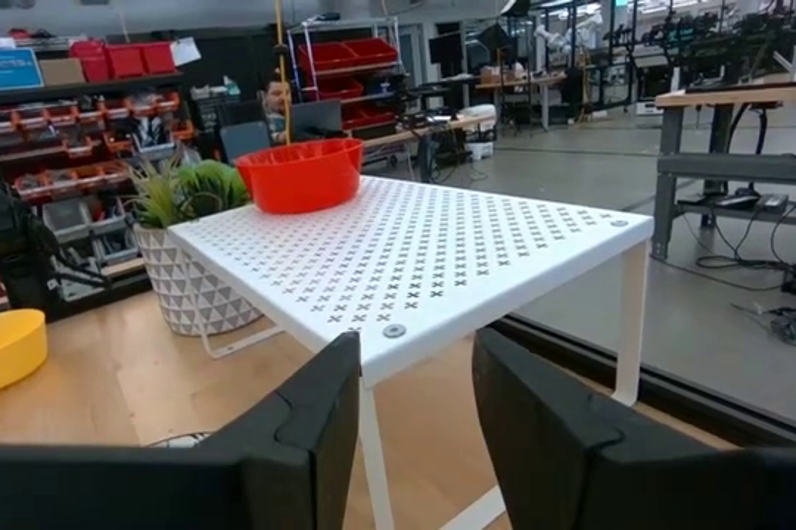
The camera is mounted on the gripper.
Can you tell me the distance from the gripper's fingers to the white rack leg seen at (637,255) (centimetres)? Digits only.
23.6
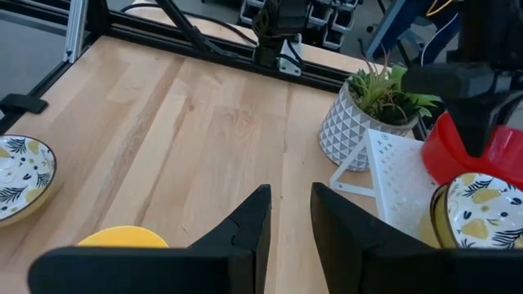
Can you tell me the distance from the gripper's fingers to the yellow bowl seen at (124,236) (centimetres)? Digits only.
26.8
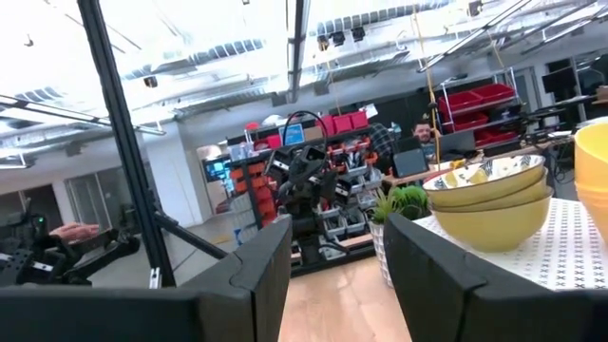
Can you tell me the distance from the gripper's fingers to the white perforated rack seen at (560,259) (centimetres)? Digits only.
27.6
